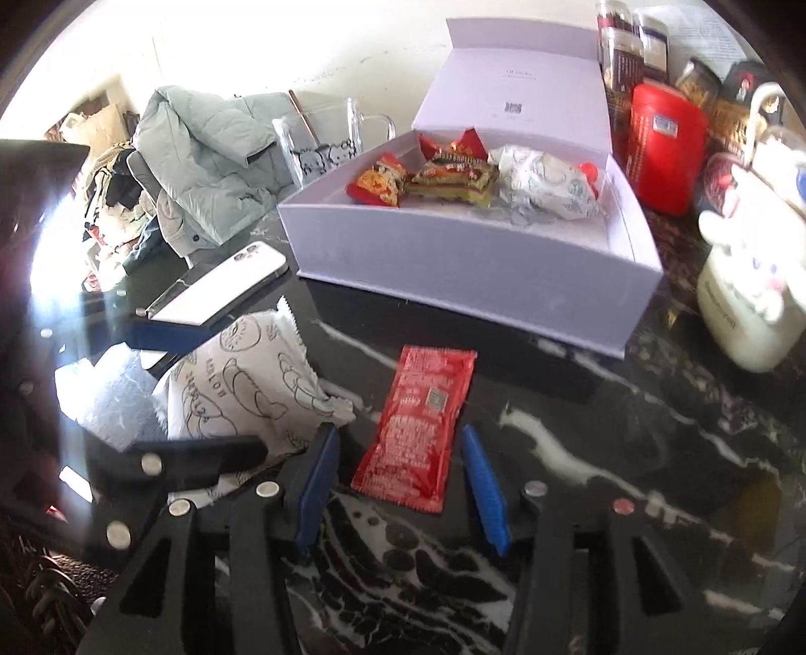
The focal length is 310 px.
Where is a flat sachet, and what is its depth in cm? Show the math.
Position in the image: (418, 429)
Opposite edges: (381, 413), (454, 433)
Apparent size = sqrt((454 - 381)^2 + (433 - 413)^2) = 76 px
True size: about 3.4 cm
Distance from the camera = focal length * true size / apparent size = 310 * 3.4 / 76 = 13.9 cm
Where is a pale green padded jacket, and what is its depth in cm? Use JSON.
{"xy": [201, 150], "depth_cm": 55.2}
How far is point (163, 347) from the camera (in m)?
0.133
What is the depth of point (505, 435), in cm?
12.8
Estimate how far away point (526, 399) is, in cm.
13.7
